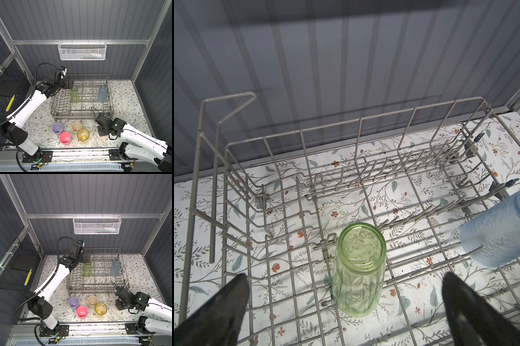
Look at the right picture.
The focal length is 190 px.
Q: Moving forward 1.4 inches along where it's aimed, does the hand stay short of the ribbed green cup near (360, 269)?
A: Yes
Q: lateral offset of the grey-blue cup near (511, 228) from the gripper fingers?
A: 9.4 inches to the right
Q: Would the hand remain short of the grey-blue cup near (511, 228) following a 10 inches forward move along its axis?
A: No
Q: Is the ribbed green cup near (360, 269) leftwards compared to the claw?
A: No
